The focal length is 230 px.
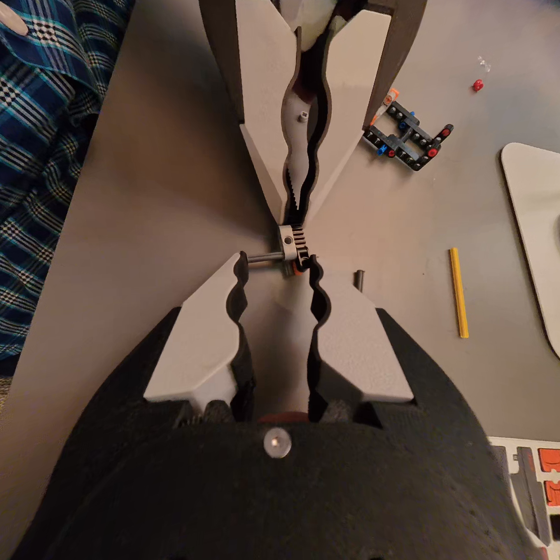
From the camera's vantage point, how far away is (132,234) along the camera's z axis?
0.470 ft

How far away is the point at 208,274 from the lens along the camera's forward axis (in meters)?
0.147

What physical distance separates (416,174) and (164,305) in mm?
230

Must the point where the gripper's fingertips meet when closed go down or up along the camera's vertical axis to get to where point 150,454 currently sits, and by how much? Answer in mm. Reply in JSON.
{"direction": "down", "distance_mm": 50}

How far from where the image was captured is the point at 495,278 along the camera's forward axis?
19.7cm

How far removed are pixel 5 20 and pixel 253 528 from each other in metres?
0.181

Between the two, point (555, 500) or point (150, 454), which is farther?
point (555, 500)

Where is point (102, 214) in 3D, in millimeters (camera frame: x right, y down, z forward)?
(-107, -40, 142)

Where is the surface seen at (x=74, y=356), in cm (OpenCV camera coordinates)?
(-10.6, 3.9, 12.1)

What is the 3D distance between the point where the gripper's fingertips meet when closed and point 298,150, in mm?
97

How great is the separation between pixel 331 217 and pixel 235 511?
0.557 ft

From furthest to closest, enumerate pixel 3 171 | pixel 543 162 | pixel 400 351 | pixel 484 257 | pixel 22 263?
pixel 543 162 > pixel 484 257 > pixel 22 263 > pixel 3 171 > pixel 400 351

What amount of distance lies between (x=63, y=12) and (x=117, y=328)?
0.489ft

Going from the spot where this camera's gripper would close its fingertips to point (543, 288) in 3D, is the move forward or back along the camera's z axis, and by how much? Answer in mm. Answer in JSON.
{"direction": "forward", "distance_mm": 49}

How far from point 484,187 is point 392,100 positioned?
0.393ft

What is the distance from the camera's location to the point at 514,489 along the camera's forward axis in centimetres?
15.3

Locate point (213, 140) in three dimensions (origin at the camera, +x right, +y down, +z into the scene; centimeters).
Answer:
(-4.9, -10.3, 17.3)

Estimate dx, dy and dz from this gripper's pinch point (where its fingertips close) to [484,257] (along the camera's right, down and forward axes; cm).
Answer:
(17.5, -0.4, 4.8)

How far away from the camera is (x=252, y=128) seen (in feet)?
0.381

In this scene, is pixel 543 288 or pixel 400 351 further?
pixel 543 288

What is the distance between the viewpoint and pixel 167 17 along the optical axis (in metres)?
0.193

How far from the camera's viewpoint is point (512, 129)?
10.18 inches

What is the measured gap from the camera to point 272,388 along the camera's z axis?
138 millimetres

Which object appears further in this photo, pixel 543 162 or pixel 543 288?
pixel 543 162

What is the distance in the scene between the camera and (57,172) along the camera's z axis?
158 millimetres

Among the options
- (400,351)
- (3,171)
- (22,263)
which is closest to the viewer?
(400,351)

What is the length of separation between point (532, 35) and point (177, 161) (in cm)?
52.1
